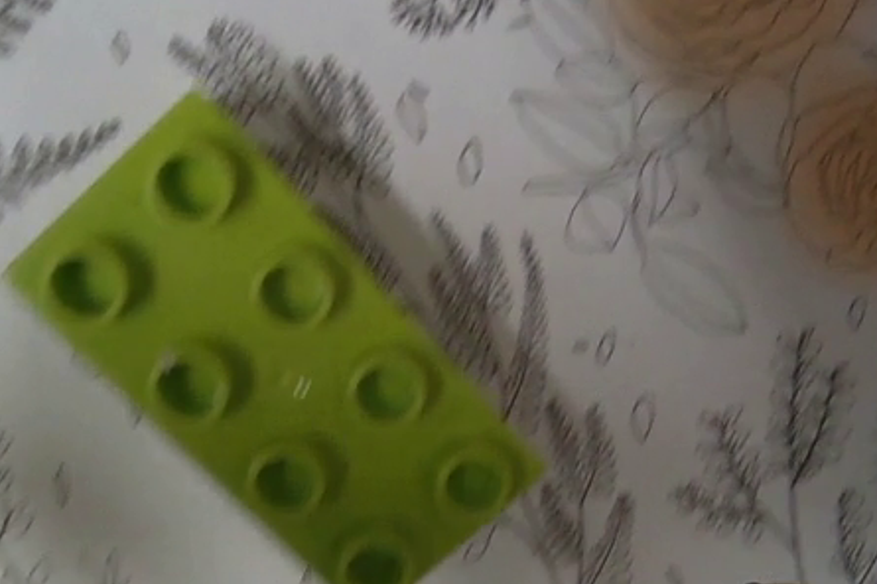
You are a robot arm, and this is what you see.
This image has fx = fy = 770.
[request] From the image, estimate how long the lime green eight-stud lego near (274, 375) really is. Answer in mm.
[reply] 62
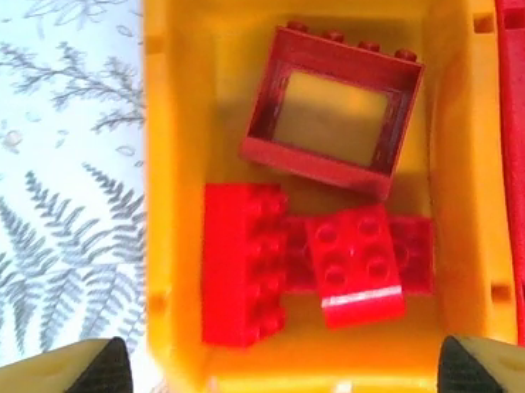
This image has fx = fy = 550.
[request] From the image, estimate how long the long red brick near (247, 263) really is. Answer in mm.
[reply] 62
